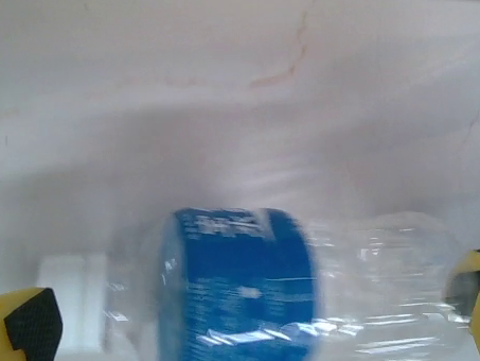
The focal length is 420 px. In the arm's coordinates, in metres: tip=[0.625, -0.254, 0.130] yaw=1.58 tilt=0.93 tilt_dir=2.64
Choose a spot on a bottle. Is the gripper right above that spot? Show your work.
Bottle: pixel (226, 298)
Going straight down, the gripper lands at: (177, 304)
Offset right in the picture ≈ 0.013 m
Offset up in the picture ≈ 0.002 m
Picture right, in the arm's axes = (cos(yaw), sin(yaw)) = (cos(1.58), sin(1.58)) = (-0.009, 1.000)
Picture up, in the arm's axes = (-sin(yaw), cos(yaw)) = (-1.000, -0.009)
Move = offset right × picture right + offset up × picture up = 0.013 × (-0.009, 1.000) + 0.002 × (-1.000, -0.009) = (-0.002, 0.013) m
Target = tip + move = (0.625, -0.254) + (-0.002, 0.013) = (0.623, -0.241) m
Distance to move = √((-0.002)² + 0.013²) = 0.013 m
Lined up (within 0.02 m)? 0.013 < 0.02, so yes
